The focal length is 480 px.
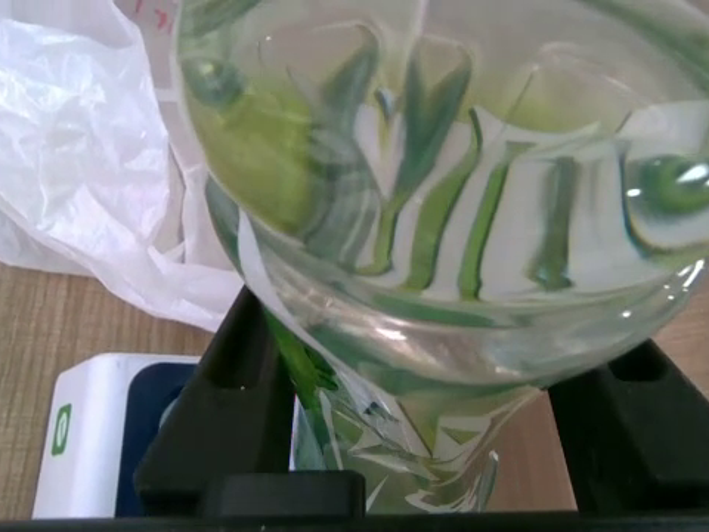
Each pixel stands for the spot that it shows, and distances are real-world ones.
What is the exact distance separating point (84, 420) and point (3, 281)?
8.5 centimetres

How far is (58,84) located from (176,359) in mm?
100

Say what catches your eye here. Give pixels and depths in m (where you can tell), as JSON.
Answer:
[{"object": "scanner", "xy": [105, 444], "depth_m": 0.165}, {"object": "bottle", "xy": [489, 192]}]

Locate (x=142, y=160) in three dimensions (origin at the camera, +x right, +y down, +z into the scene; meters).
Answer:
(-0.068, -0.034, 0.157)

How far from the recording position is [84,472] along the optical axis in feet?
0.531

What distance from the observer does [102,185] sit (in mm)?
151

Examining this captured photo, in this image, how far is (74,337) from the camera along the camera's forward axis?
0.219 m

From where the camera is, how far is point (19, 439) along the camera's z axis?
0.643ft

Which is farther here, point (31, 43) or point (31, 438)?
point (31, 438)

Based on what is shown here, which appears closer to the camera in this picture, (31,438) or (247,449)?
(247,449)

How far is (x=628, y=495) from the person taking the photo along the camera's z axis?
0.229 ft

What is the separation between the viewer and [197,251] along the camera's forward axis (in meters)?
0.254

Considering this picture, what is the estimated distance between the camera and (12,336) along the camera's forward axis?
0.207 meters

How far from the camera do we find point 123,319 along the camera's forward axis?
0.760 feet

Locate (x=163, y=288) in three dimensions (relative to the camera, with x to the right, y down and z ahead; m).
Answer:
(-0.067, 0.008, 0.172)

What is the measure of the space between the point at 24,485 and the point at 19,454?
12mm

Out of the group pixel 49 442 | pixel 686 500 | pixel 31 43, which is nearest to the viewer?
pixel 686 500
